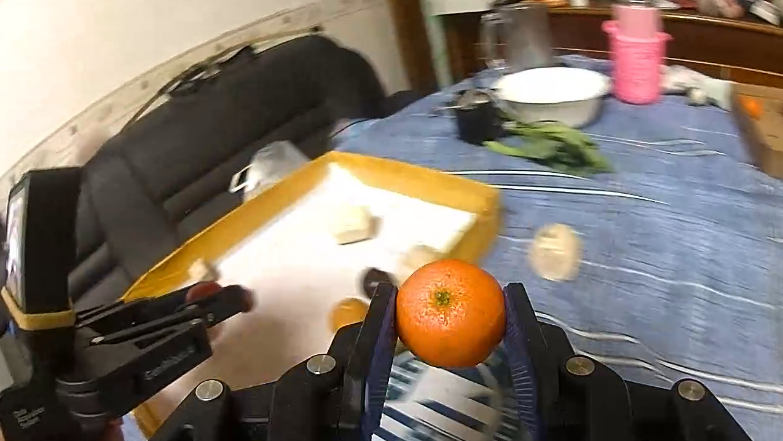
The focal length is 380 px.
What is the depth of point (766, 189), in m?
0.273
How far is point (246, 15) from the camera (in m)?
1.111
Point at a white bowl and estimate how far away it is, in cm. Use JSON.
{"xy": [522, 89], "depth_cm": 50.3}
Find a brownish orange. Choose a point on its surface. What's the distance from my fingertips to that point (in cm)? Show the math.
Where the fingertips would meet: at (448, 299), depth ≈ 12.9 cm
Brownish orange: at (450, 305), depth ≈ 10.3 cm
Ahead = object depth − fingertip depth = 10.3 − 12.9 = -2.6 cm
Right of the fingertips ≈ 0.0 cm
Down from the fingertips ≈ -0.6 cm
Total distance = √(ahead² + right² + down²) = √((-2.6)² + 0.0² + (-0.6)²) = 2.7 cm
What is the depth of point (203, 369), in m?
0.229
